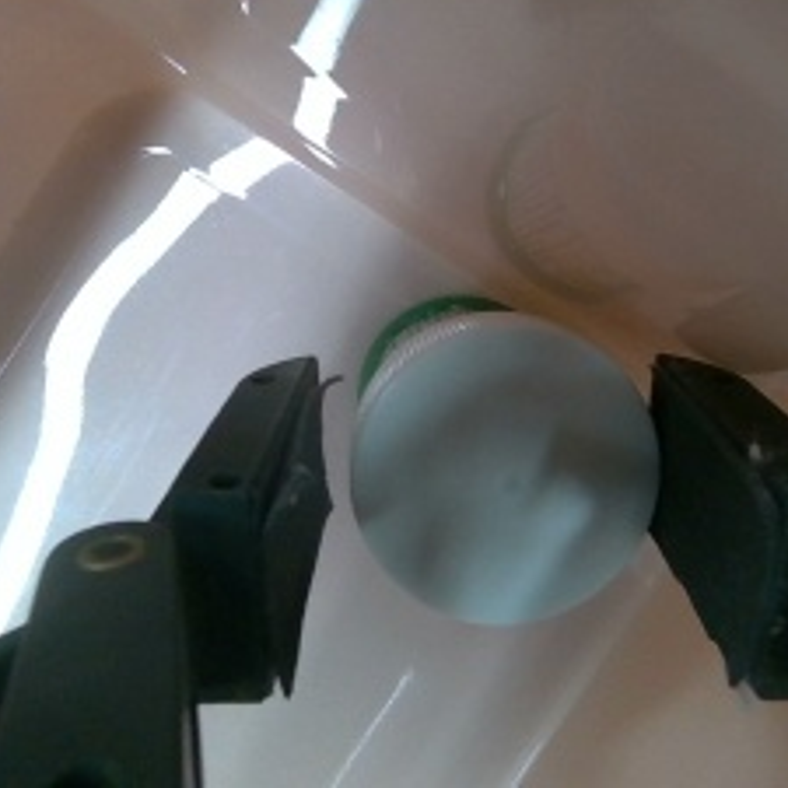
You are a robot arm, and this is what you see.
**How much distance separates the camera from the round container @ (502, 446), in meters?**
0.090 meters

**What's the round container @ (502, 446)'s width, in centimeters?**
3.7 centimeters

